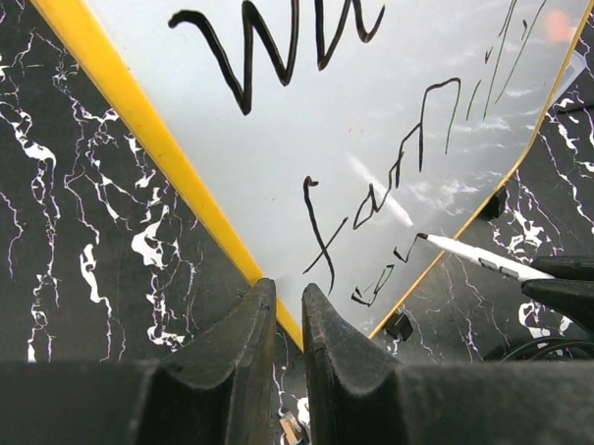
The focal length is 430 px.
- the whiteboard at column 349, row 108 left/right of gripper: right
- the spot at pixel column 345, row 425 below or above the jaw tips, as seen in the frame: below
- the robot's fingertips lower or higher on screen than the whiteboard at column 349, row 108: lower
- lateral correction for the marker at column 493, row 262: right
